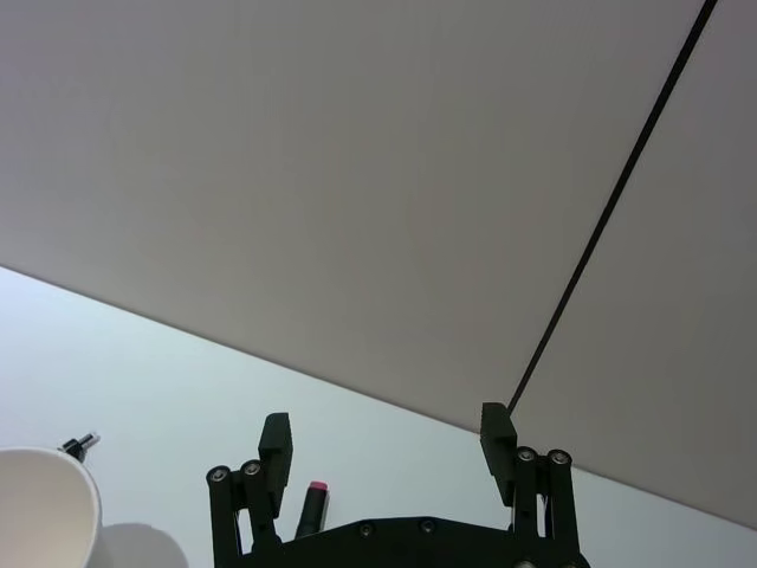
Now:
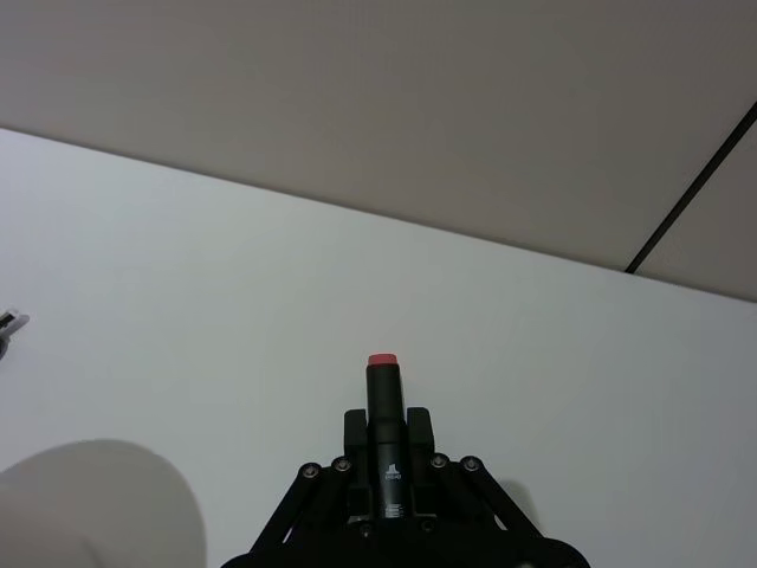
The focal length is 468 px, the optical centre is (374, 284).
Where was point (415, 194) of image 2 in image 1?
[354, 370]
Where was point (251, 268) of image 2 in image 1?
[242, 408]
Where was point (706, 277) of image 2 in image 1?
[536, 443]
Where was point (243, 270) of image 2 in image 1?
[236, 410]
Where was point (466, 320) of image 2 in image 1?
[378, 458]
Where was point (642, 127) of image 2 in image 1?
[473, 355]
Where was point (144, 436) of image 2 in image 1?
[156, 520]
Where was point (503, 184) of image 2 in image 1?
[405, 372]
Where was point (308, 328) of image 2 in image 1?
hidden
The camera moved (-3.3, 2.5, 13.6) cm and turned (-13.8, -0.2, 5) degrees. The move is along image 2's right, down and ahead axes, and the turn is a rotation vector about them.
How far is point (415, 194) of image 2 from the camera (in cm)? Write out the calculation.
Same point in image 1: (354, 370)
Lens distortion: small
Corrected for the turn = (354, 370) rotated by (13.8, 0.2, -5) degrees = (358, 258)
Shift in y = 258 − 194 = 64 px
Pixels from centre = 258 − 284 = -26 px
Depth = (focal length × move down − pixels from centre × move ahead) ÷ shift = (468 × 2.5 − (-26) × 13.6) ÷ 64 = (1170 − (-353.6)) ÷ 64 = 1523.6 ÷ 64 = 23.8 cm
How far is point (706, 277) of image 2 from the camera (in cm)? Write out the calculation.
Same point in image 1: (536, 443)
Lens distortion: small
Corrected for the turn = (536, 443) rotated by (13.8, 0.2, -5) degrees = (538, 311)
Shift in x = 538 − 706 = -168 px
Pixels from centre = 538 − 374 = 164 px
Depth = (focal length × move right − pixels from centre × move ahead) ÷ shift = (468 × (-3.3) − 164 × 13.6) ÷ (-168) = (-1544.4 − 2230.4) ÷ (-168) = -3774.8 ÷ (-168) = 22.5 cm
